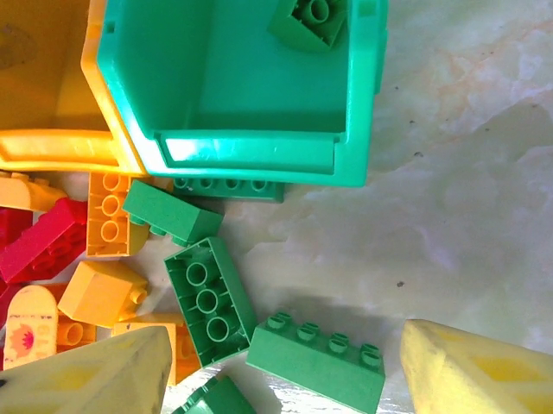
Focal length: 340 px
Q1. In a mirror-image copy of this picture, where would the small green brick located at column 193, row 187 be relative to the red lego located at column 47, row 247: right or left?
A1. left

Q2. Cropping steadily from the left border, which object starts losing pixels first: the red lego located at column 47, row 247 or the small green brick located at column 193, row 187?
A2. the red lego

